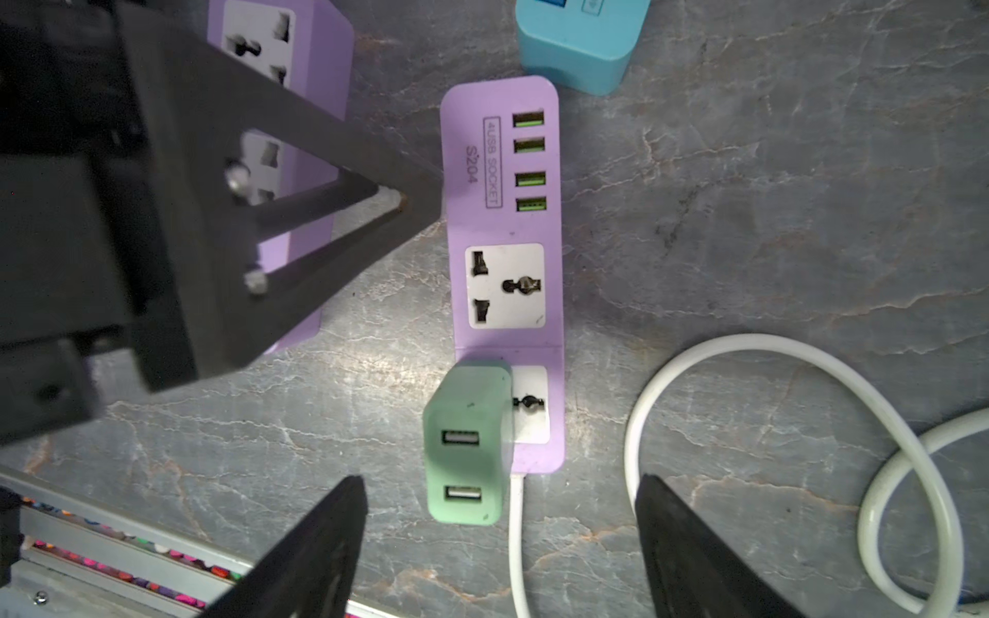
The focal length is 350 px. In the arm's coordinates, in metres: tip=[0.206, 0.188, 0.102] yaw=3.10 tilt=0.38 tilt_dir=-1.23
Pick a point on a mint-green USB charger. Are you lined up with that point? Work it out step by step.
Mint-green USB charger: pixel (467, 444)
Where the gripper would land: (503, 458)
Offset right in the picture: about -0.011 m
Offset up in the picture: about 0.005 m
Picture right, in the arm's axes = (cos(yaw), sin(yaw)) = (cos(3.10), sin(3.10)) = (-0.999, 0.042)
Picture up, in the arm's axes = (-sin(yaw), cos(yaw)) = (-0.042, -0.999)
Move = offset right * picture right + offset up * picture up = -0.011 * (-0.999, 0.042) + 0.005 * (-0.042, -0.999) = (0.011, -0.005) m
Target = tip + move = (0.206, 0.188) + (0.011, -0.005) = (0.217, 0.183) m
Distance to move = sqrt(0.011^2 + (-0.005)^2) = 0.012 m
Lined up (within 0.02 m)? 0.012 < 0.02, so yes
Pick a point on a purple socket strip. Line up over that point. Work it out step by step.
Purple socket strip: pixel (505, 224)
Where the gripper would land: (503, 458)
Offset right in the picture: about -0.005 m
Offset up in the picture: about 0.073 m
Picture right, in the arm's axes = (cos(yaw), sin(yaw)) = (cos(3.10), sin(3.10)) = (-0.999, 0.042)
Picture up, in the arm's axes = (-sin(yaw), cos(yaw)) = (-0.042, -0.999)
Move = offset right * picture right + offset up * picture up = -0.005 * (-0.999, 0.042) + 0.073 * (-0.042, -0.999) = (0.002, -0.073) m
Target = tip + move = (0.206, 0.188) + (0.002, -0.073) = (0.208, 0.115) m
Distance to move = sqrt(0.002^2 + (-0.073)^2) = 0.073 m
Already lined up (within 0.02 m)? 0.073 >= 0.02, so no
